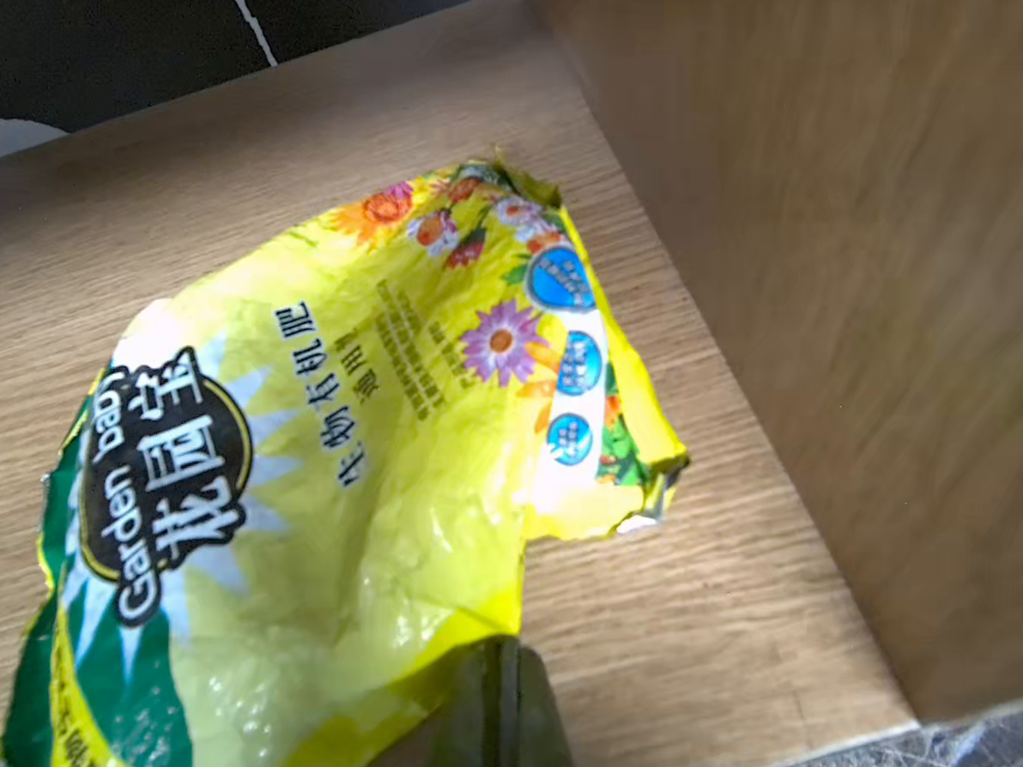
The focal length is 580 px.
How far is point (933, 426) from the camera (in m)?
0.068
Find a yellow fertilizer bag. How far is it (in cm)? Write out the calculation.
Position in the image: (380, 406)
Endpoints: (18, 670), (628, 342)
Apparent size = √((628 - 18)² + (670 - 342)²) = 693 px
Physical size ≈ 12.1 cm
Depth = focal length × physical size / apparent size = 580 × 12.1 / 693 = 10.1 cm
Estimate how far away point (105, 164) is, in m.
0.233
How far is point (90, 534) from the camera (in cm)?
10.0
